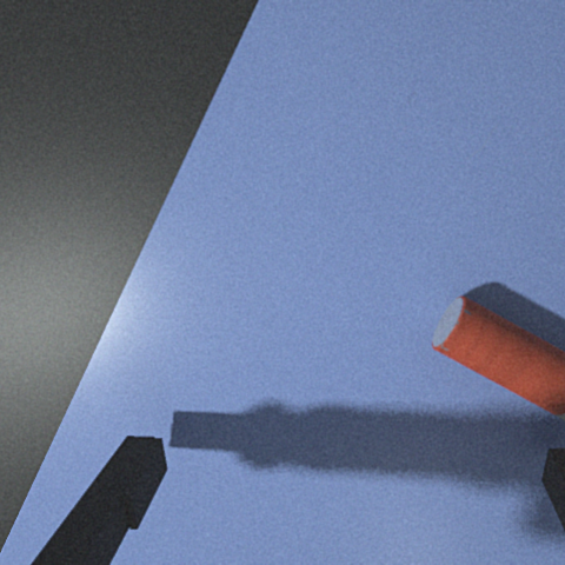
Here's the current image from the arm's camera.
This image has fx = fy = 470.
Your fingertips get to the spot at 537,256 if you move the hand 2 inches right, 2 inches up and 1 inch forward.
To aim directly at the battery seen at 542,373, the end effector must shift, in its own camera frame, up.
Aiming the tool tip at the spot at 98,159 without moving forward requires 2 inches left and 3 inches up.
